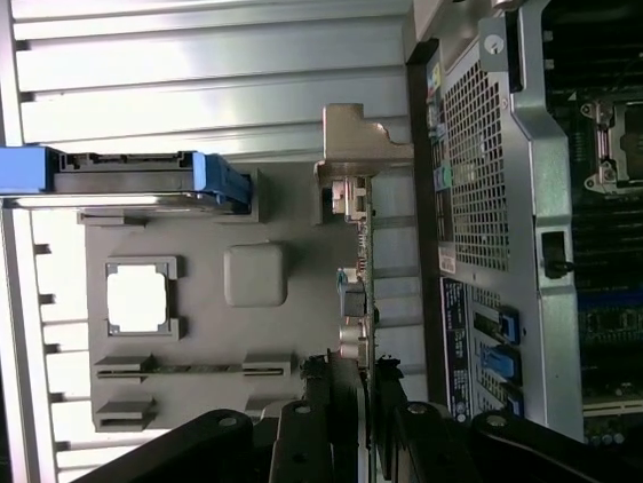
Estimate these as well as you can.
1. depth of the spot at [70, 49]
Roughly 35.4 cm.
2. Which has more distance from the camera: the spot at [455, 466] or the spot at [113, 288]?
The spot at [113, 288].
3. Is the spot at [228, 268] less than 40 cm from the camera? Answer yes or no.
Yes.
